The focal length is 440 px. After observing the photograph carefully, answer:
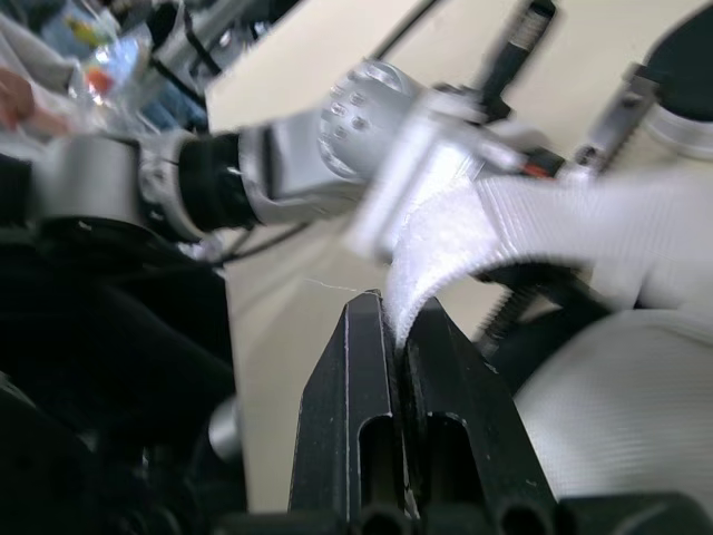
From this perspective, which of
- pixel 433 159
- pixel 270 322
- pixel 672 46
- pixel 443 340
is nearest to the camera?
pixel 443 340

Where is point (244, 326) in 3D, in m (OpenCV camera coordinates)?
(-0.082, 0.038, 0.313)

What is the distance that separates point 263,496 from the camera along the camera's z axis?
23.3 cm

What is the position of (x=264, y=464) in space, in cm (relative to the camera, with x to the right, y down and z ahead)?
(-5.2, 10.7, 24.3)

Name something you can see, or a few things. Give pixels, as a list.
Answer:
- white strap (440, 245)

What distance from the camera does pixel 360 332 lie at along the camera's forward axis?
0.245 ft

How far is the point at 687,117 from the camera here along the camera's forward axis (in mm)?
190

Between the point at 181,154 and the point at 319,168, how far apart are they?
0.266ft

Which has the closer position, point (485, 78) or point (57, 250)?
point (485, 78)

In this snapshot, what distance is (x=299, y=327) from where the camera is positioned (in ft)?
0.924

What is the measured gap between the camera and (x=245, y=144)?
0.227m

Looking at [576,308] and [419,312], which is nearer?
[419,312]

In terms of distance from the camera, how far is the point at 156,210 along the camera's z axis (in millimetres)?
241

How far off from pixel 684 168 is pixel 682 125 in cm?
2.1

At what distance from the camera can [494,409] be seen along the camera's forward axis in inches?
2.50

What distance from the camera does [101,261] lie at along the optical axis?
0.268 metres

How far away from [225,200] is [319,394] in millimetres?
190

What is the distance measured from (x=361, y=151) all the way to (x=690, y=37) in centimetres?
17.4
